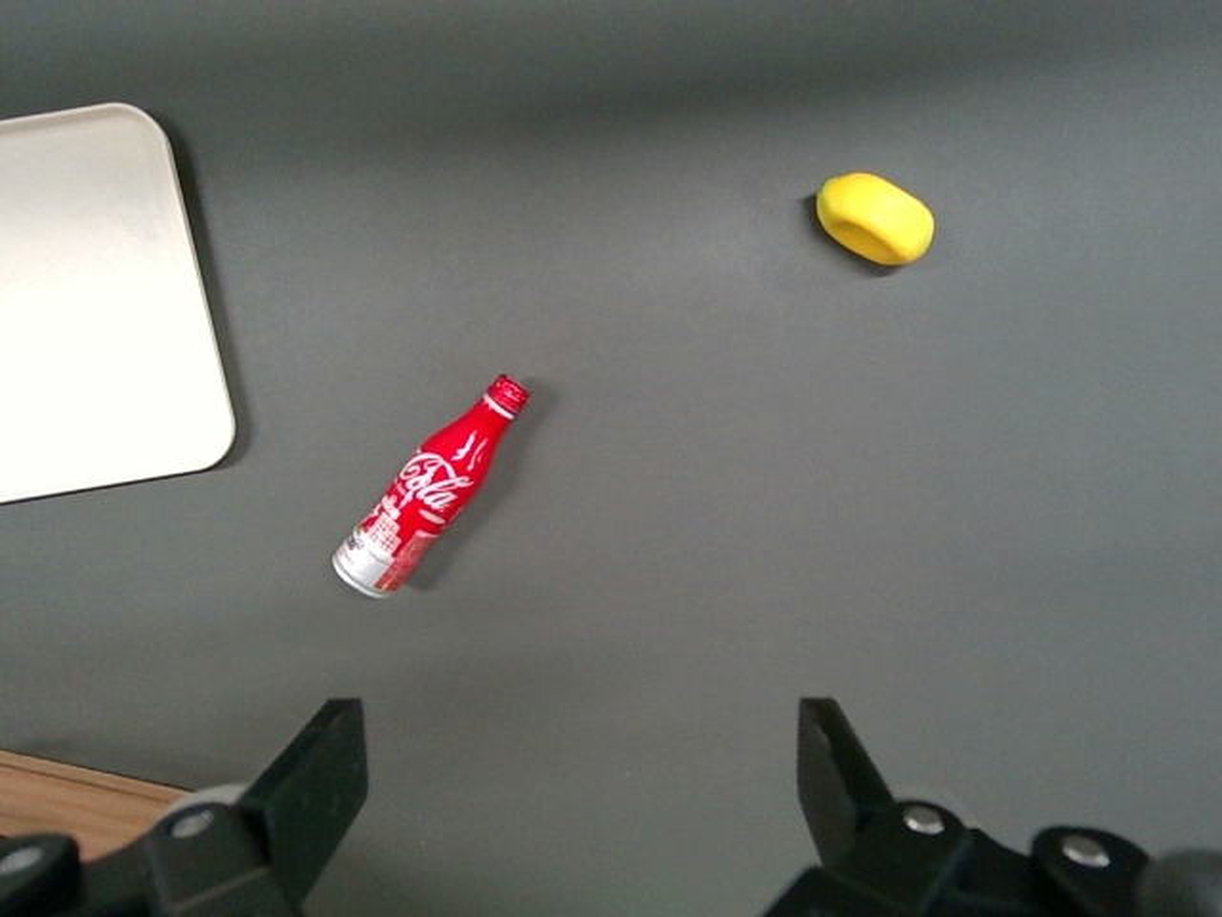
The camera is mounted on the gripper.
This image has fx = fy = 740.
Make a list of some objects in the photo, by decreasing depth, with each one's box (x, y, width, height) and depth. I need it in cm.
1. white tray: [0, 105, 235, 397]; 55.2 cm
2. brown wooden board: [0, 751, 185, 109]; 53.5 cm
3. red coca-cola bottle: [332, 374, 197, 224]; 51.4 cm
4. yellow foam object: [815, 172, 121, 94]; 50.8 cm

